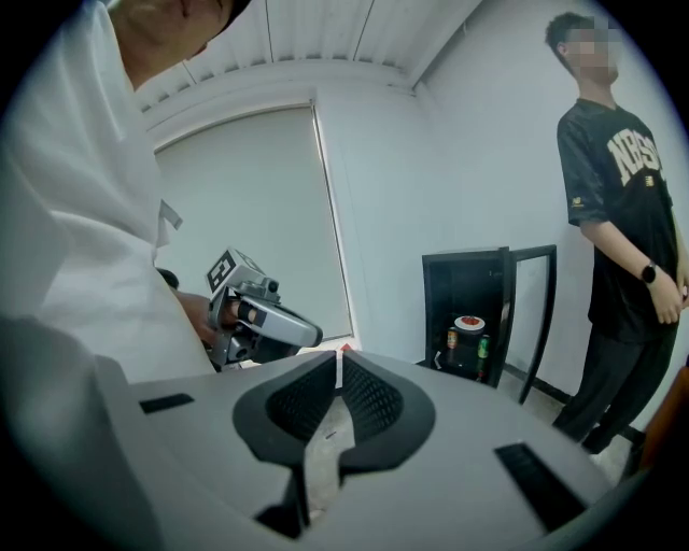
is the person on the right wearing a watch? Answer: Yes, on the wrist.
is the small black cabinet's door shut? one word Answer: No
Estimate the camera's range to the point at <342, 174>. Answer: roughly 105.8 centimeters
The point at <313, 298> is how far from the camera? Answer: roughly 122.3 centimeters
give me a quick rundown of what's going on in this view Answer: A gripper with dark textured jaws points into a white-walled room, with someone in white close by on the left next to another handheld gripper-like device. A small black cabinet stands open in the back, holding cans and a plate with something red on it. Another person in a black jersey stands on the right with their hands together in front.
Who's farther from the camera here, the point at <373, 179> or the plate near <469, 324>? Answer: the point at <373, 179>
